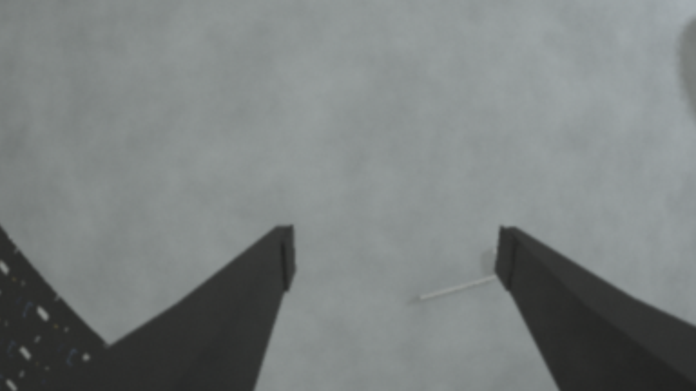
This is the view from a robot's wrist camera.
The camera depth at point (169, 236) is 29.1cm.
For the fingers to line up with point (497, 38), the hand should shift 9.6cm to the right.
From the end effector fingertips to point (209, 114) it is 22.1cm.
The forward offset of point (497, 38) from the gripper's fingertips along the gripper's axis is 20.5cm.
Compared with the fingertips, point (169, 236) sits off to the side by 16.8cm to the left.
